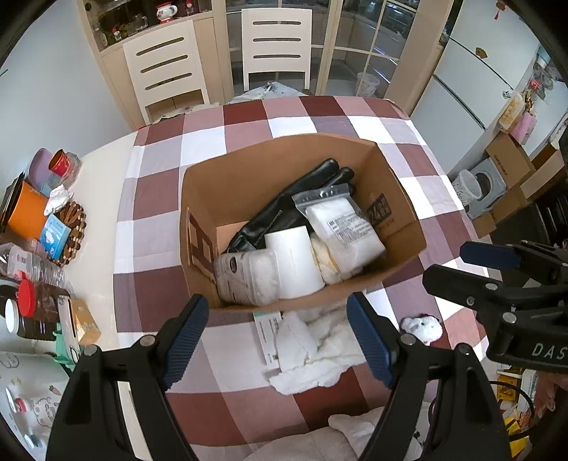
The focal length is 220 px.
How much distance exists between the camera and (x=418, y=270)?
0.335 meters

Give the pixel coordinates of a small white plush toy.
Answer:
(422, 326)

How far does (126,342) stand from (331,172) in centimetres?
40.9

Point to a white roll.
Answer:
(295, 262)

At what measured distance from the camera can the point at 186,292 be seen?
0.298 meters

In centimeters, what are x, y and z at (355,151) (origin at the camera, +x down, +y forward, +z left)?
(-11.4, 26.3, -9.4)

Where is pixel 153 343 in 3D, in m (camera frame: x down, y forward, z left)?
(0.045, 0.072, 0.056)

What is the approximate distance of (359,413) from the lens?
25.2cm

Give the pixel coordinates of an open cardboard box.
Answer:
[227, 177]

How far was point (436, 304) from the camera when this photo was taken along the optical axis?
317 millimetres

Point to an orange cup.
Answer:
(27, 216)

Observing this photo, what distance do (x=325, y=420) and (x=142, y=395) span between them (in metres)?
0.330

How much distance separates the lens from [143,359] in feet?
0.204

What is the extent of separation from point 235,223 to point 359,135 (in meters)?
0.326

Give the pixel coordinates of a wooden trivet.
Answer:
(73, 227)

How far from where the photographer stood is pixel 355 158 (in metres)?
0.272

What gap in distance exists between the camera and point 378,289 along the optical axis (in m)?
0.325

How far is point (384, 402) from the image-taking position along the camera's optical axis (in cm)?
25.7

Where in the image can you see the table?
(355, 121)
